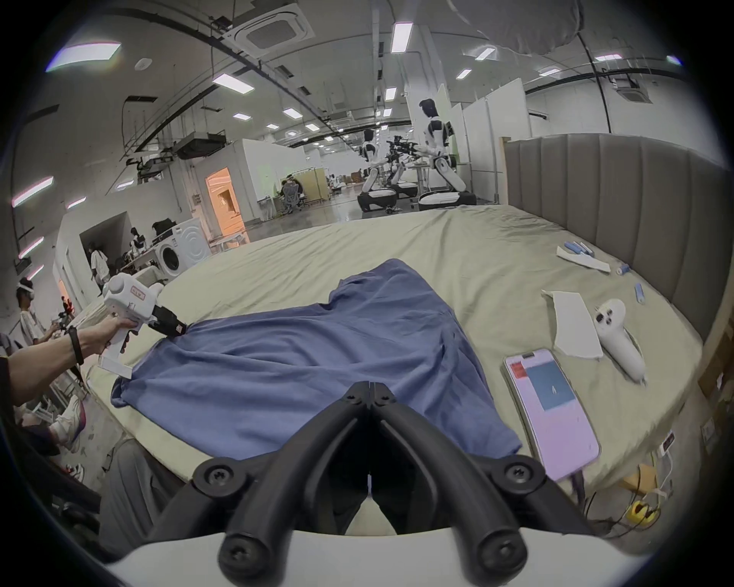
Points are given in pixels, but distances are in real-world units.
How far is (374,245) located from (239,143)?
802.4 centimetres

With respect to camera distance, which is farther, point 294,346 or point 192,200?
point 192,200

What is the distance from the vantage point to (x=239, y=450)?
6.32 inches

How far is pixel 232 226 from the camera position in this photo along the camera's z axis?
271.64 inches

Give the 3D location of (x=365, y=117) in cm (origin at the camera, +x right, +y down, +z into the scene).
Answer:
(-5.6, -643.8, 627.6)

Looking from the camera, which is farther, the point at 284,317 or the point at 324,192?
the point at 324,192

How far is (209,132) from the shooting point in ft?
15.485

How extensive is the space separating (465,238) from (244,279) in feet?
2.283

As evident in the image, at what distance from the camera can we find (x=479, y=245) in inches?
20.70

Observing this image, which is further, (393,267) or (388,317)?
(393,267)

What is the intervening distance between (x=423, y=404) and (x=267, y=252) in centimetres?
89.1

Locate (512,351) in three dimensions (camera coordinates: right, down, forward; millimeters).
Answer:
(182, 72, 227)

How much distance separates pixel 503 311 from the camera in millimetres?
291

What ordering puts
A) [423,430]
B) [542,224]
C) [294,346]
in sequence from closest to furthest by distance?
1. [423,430]
2. [294,346]
3. [542,224]

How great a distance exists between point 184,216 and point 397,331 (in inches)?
350.66

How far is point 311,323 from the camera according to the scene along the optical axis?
33.7 cm

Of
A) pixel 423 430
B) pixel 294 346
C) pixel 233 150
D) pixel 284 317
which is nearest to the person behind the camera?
pixel 423 430

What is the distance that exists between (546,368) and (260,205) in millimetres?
8122

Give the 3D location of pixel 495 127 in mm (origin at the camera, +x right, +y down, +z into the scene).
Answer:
(1848, -2387, 2148)

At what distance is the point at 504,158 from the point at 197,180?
9.383 metres

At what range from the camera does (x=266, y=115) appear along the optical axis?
5.555 metres

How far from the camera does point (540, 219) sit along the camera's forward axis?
0.651 metres

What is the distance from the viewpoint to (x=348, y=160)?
6.793 meters
